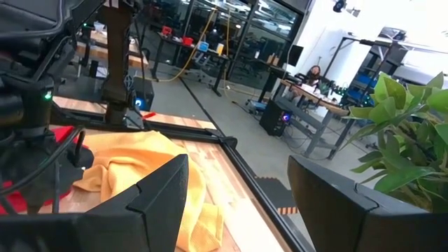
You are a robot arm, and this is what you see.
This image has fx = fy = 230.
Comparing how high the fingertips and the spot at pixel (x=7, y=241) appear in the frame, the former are higher.
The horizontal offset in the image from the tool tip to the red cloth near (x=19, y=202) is 315 mm left.
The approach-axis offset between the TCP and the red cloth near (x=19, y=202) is 179 mm.
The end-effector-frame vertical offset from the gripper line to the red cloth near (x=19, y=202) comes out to 172 mm down.
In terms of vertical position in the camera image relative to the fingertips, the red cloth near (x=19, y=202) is further down.
